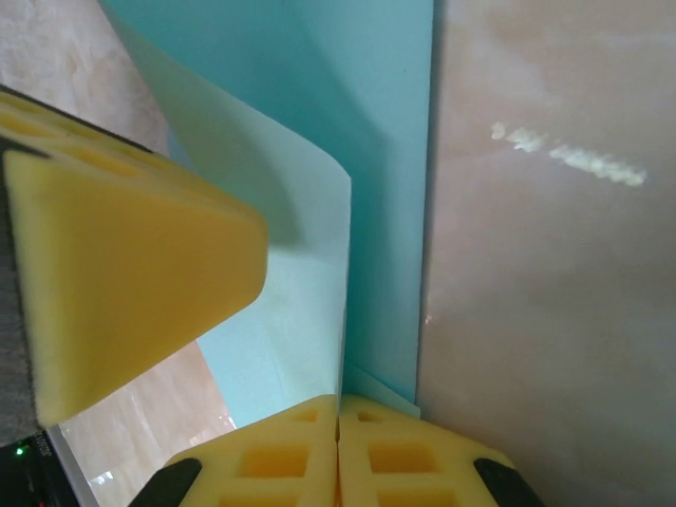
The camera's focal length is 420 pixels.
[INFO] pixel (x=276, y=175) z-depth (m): 0.093
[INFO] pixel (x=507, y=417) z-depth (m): 0.070
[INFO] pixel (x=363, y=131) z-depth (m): 0.077
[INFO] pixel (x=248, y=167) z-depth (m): 0.099
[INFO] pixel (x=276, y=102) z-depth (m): 0.090
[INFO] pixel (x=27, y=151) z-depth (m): 0.047
